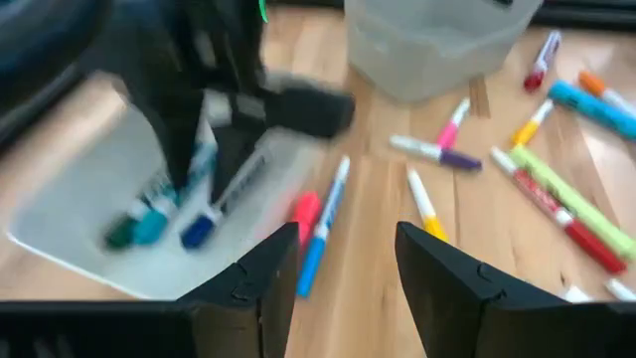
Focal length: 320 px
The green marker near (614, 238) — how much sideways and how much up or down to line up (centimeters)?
22.3 cm right; 7.2 cm down
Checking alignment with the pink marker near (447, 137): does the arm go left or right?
right
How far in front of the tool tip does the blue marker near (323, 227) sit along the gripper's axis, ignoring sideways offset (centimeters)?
around 13.8 cm
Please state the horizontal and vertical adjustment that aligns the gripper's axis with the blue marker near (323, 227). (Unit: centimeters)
0.8 cm left; 6.8 cm down
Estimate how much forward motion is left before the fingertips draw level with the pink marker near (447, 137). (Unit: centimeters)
around 22.3 cm
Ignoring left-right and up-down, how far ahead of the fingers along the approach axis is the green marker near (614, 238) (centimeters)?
around 12.7 cm
